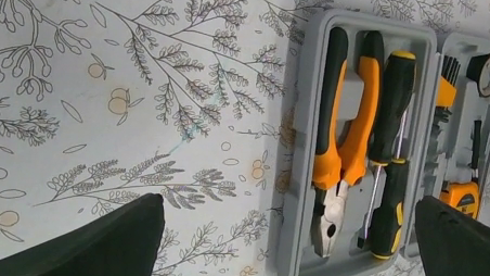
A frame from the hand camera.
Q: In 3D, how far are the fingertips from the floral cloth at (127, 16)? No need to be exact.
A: Approximately 129 millimetres
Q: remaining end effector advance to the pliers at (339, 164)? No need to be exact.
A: Approximately 96 millimetres
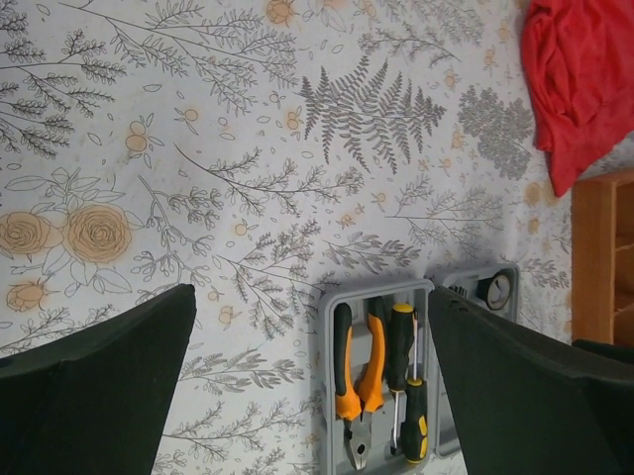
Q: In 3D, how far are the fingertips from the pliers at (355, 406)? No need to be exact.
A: Approximately 228 millimetres
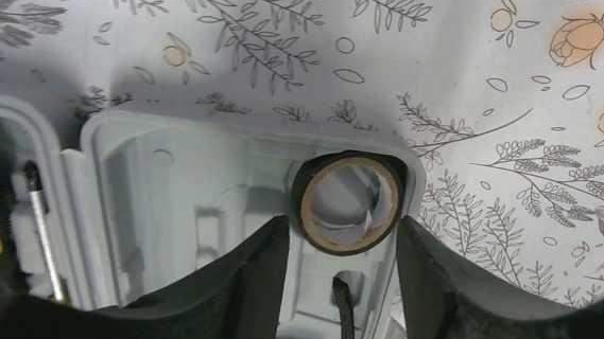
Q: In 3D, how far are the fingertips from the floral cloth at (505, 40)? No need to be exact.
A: Approximately 88 millimetres
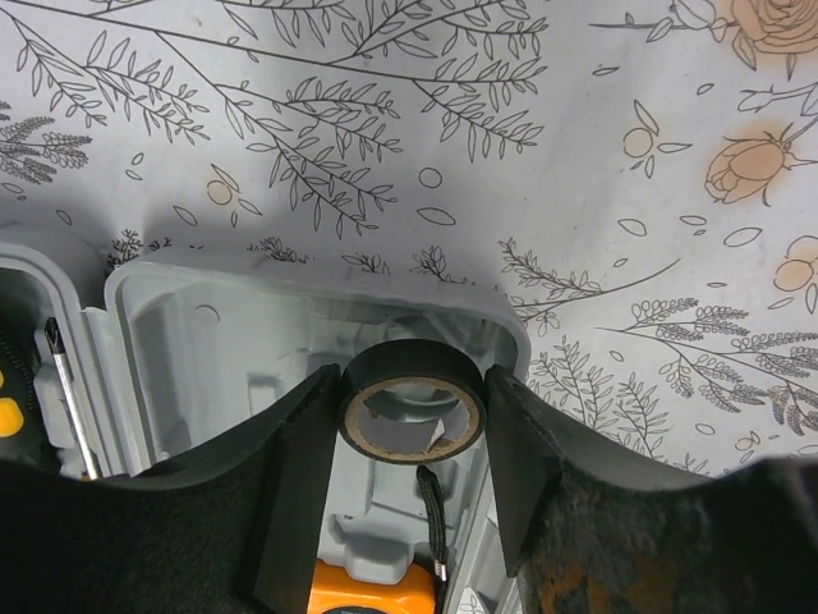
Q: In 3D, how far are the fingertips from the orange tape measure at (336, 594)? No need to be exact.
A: Approximately 112 millimetres
